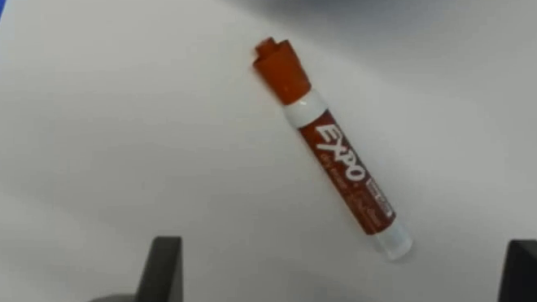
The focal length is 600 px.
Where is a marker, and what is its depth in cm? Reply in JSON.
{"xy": [278, 66], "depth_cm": 26.4}
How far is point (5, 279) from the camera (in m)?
0.297
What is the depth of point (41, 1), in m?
0.254
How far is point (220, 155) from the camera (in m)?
0.280
